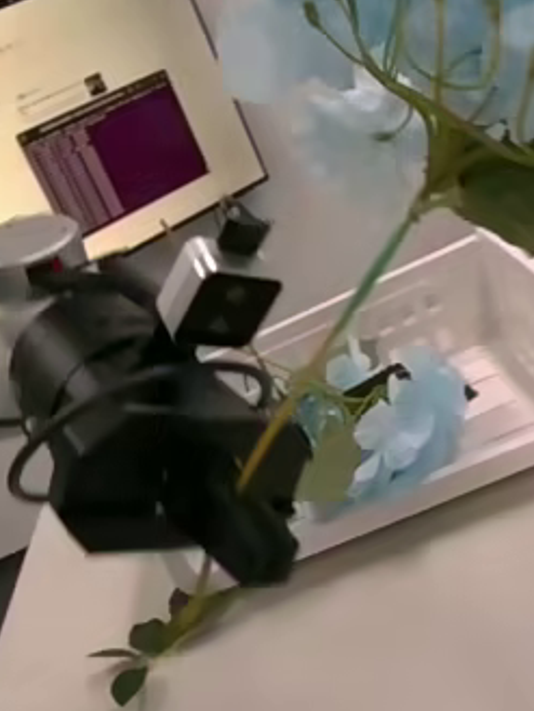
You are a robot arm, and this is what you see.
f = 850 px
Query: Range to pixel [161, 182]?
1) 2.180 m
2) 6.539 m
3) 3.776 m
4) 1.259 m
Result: 1)
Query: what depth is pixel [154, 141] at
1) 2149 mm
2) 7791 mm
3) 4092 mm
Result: 1)
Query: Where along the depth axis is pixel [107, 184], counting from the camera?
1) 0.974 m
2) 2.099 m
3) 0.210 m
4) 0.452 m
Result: 2)
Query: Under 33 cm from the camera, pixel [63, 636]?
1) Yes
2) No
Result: 2)
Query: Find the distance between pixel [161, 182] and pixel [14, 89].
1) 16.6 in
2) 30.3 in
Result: 1)
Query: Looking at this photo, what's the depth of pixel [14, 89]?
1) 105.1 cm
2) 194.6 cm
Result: 2)
